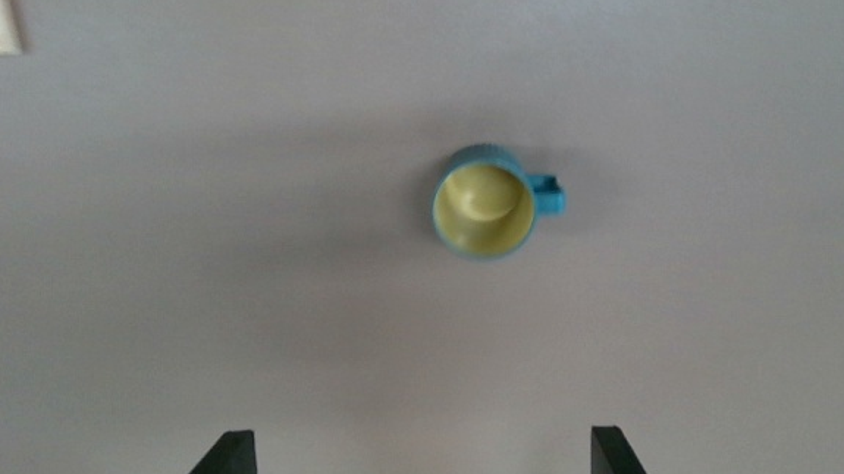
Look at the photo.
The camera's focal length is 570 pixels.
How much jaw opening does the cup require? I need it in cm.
~9.3 cm.

